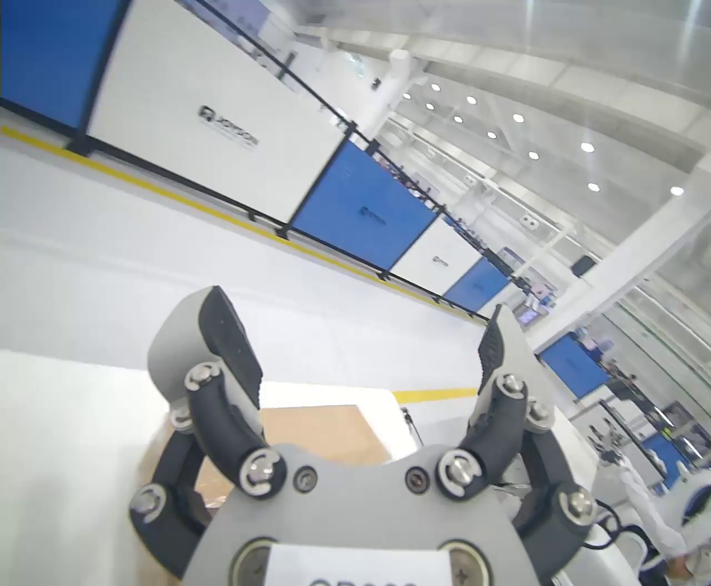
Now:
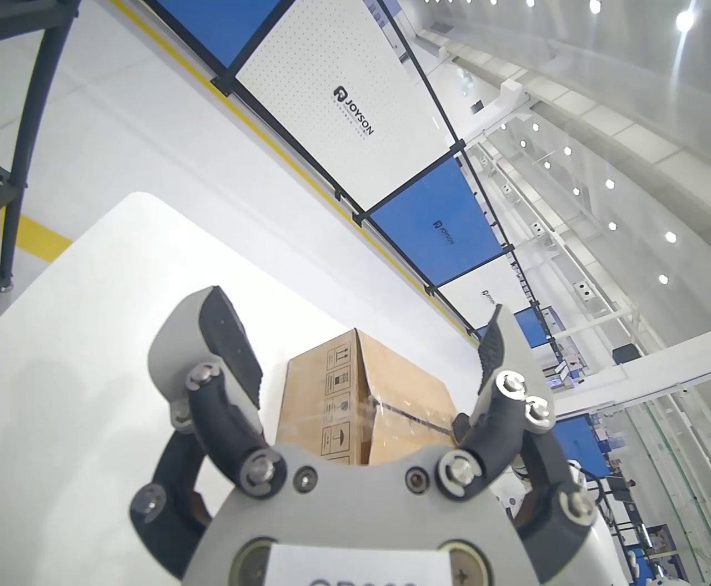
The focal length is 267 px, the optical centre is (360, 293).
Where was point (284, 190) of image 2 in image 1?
[185, 233]
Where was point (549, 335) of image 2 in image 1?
[509, 275]
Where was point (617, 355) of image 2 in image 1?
[576, 269]
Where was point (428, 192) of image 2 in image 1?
[342, 184]
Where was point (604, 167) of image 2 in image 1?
[507, 104]
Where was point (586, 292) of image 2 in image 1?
[531, 222]
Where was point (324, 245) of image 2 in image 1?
[251, 273]
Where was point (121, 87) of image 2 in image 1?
out of view
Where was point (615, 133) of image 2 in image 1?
[506, 69]
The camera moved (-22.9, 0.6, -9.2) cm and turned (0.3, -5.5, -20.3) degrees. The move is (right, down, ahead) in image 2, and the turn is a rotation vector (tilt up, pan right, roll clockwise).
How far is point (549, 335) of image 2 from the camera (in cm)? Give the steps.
Match in image 1: (509, 275)
Lens distortion: small
Without the rotation = (509, 275) rotated by (-0.3, 5.5, 20.3) degrees = (541, 336)
Disparity in x = 541 − 549 = -8 px, too small to triangulate
Depth ≈ 421.3 cm
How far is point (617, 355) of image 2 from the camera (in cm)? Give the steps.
Match in image 1: (576, 269)
Lens distortion: too large to triangulate
Depth ≈ 486.2 cm
